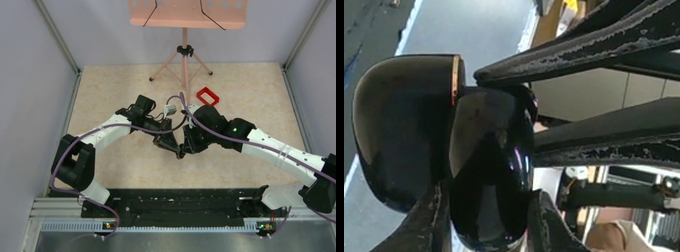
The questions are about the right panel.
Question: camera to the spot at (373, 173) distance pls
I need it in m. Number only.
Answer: 0.140

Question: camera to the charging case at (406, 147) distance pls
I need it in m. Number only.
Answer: 0.136

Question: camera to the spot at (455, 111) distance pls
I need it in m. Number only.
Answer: 0.130

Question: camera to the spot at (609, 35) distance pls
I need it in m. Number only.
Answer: 0.131

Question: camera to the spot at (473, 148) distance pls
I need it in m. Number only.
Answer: 0.127

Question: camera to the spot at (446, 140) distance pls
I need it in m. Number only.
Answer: 0.135

